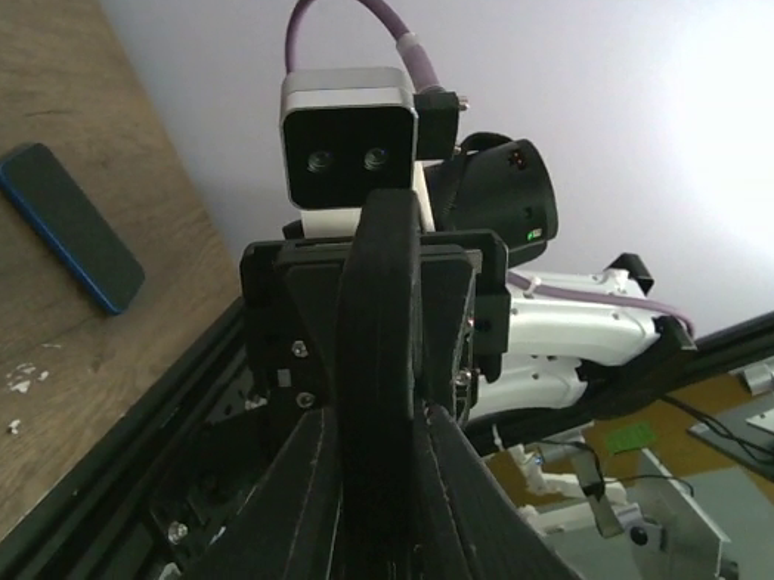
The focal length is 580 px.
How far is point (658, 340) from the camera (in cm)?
43.1
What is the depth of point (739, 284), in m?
0.734
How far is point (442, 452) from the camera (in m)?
0.073
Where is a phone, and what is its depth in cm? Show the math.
Location: (30, 174)
Edges: (10, 152), (132, 297)
Size in the image = sqrt((132 - 10)**2 + (297 - 152)**2) = 189 px
Real size ~ 14.8 cm
Distance = focal length * real size / size in the image = 580 * 14.8 / 189 = 45.4 cm
